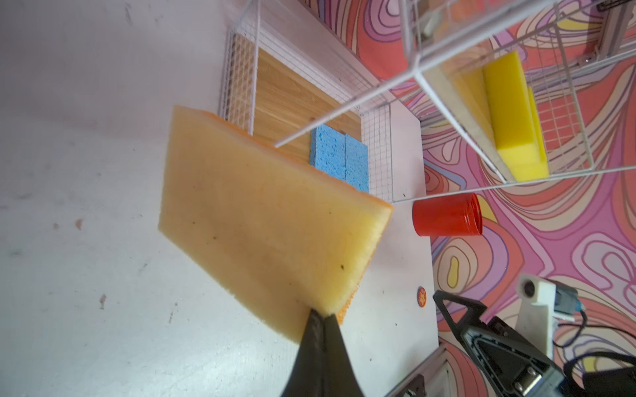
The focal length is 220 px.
how wide would u say the red cup is
[centimeters] No need to be exact. Answer in JSON.
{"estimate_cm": 10}

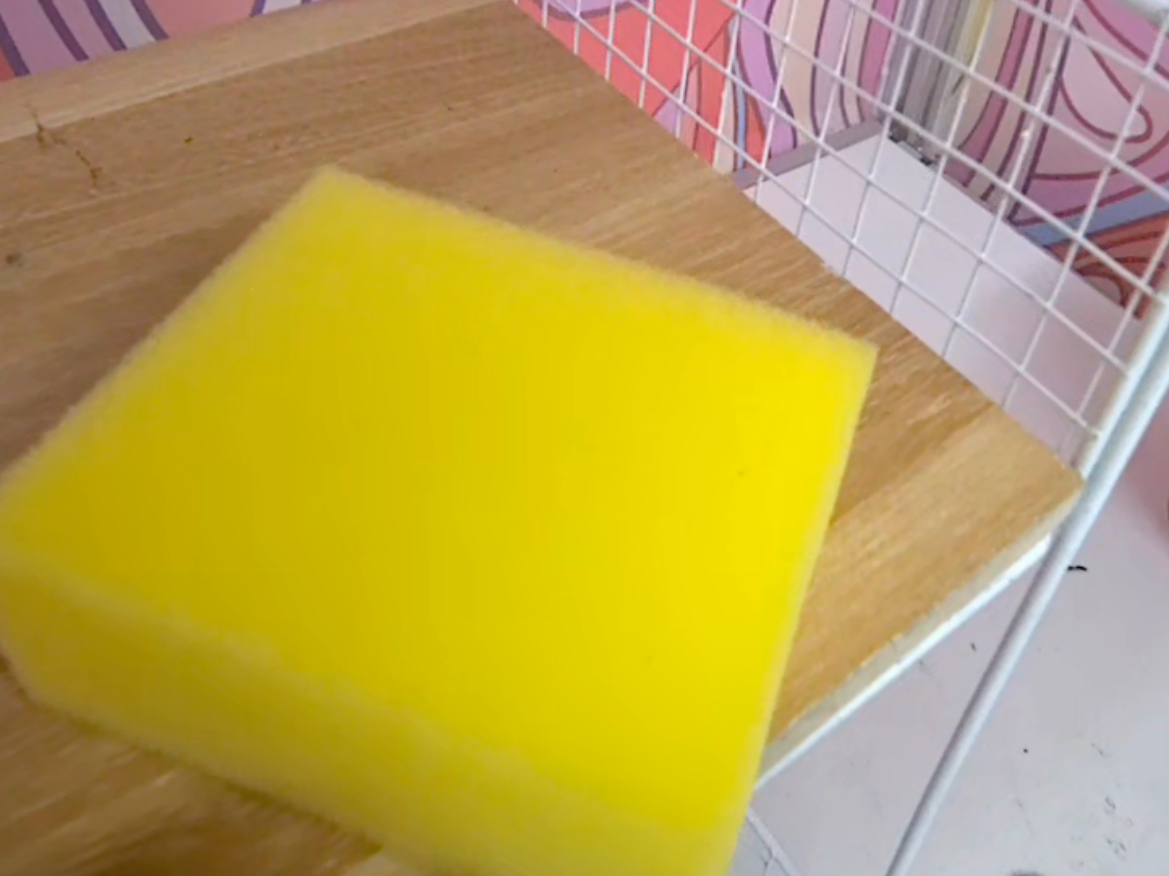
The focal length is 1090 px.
how wide would u say the yellow sponge at (403, 554) is
[centimeters] No need to be exact. Answer in JSON.
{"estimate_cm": 9}

